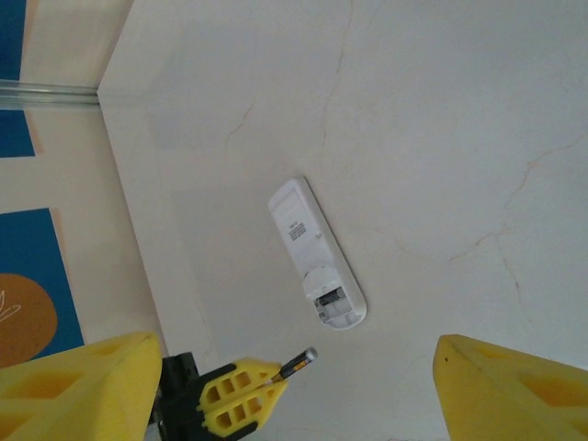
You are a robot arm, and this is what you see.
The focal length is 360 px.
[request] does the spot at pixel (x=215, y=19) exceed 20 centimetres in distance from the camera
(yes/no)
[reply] Yes.
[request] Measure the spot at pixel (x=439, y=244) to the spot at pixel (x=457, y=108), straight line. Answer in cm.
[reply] Just about 9.4 centimetres.
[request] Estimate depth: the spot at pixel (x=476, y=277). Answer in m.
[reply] The depth is 0.244 metres.
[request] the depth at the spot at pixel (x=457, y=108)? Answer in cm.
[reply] The camera is 23.4 centimetres from the spot at pixel (x=457, y=108).
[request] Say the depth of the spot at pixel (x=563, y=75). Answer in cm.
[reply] I'd estimate 19.1 centimetres.
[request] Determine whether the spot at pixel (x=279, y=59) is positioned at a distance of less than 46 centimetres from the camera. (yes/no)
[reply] Yes.
